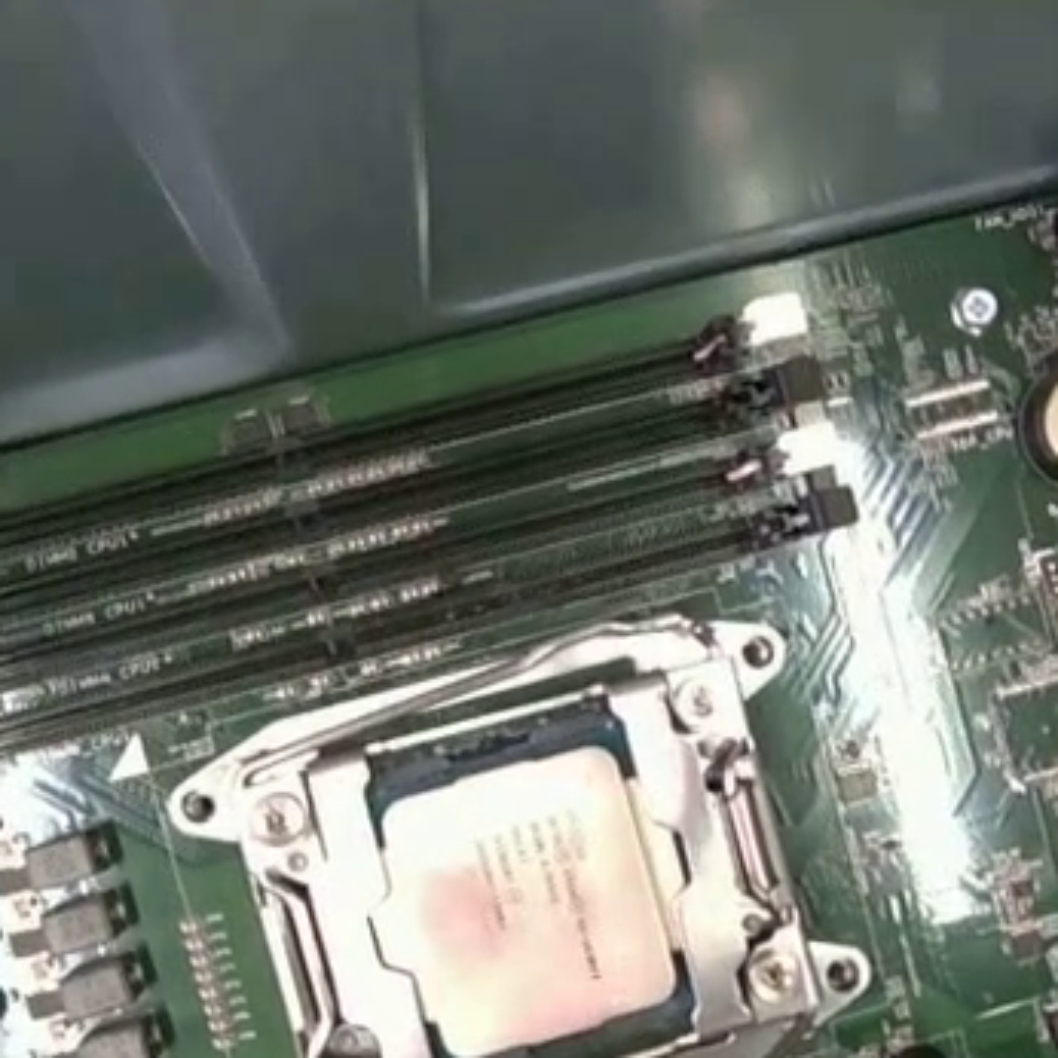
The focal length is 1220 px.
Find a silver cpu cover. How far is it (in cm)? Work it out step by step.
Pixel: (515, 869)
Endpoints: (276, 966), (772, 823)
Apparent size = √((772 - 276)² + (966 - 823)²) = 516 px
Physical size ≈ 8.2 cm
Distance = focal length × physical size / apparent size = 1220 × 8.2 / 516 = 19.4 cm
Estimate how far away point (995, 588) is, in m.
0.206
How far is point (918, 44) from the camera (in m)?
0.137
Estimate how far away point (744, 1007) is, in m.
0.195
